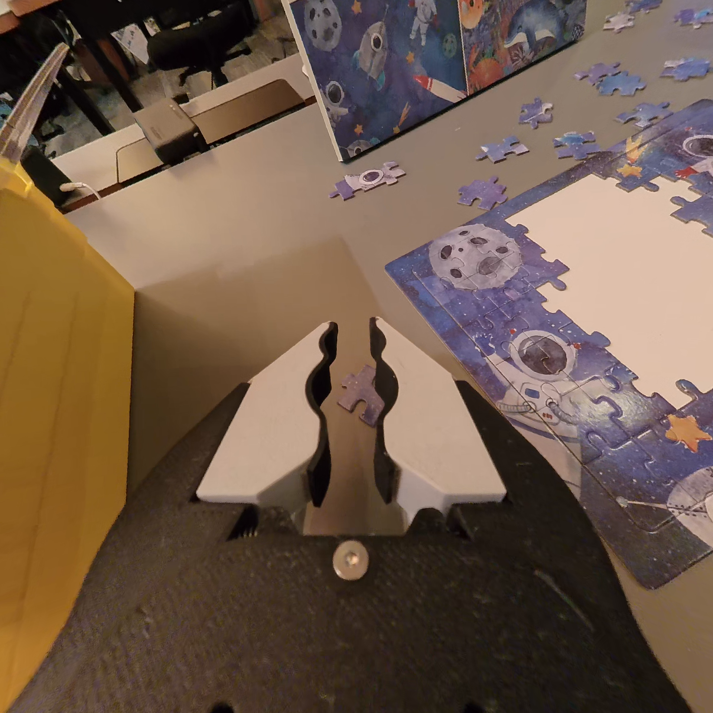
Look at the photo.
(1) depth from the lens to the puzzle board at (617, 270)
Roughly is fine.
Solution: 19 centimetres
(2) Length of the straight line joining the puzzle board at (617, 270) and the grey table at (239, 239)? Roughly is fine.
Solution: 29 centimetres
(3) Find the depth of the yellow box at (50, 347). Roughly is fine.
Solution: 16 centimetres
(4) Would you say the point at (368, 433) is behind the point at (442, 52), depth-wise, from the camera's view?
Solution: nope
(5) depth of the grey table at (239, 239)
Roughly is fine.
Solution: 28 centimetres
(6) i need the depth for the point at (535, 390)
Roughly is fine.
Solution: 16 centimetres
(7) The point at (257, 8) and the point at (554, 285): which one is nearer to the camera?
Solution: the point at (554, 285)
